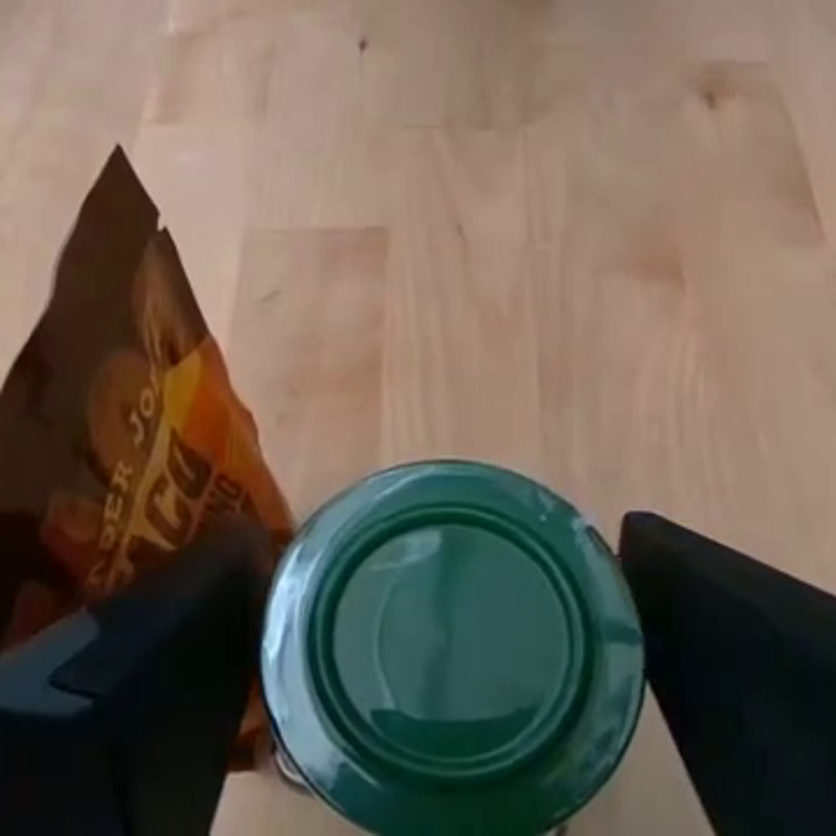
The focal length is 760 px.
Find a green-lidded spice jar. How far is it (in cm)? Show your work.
Location: (451, 625)
Endpoints: (258, 647), (644, 647)
Size in the image = 644 - 258 = 386 px
Physical size ≈ 4.3 cm
Depth = focal length · physical size / size in the image = 760 · 4.3 / 386 = 8.5 cm
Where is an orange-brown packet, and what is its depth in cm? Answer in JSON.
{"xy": [124, 465], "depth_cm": 10.7}
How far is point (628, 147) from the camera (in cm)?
25.9
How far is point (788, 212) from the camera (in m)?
0.242
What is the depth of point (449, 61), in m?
0.284
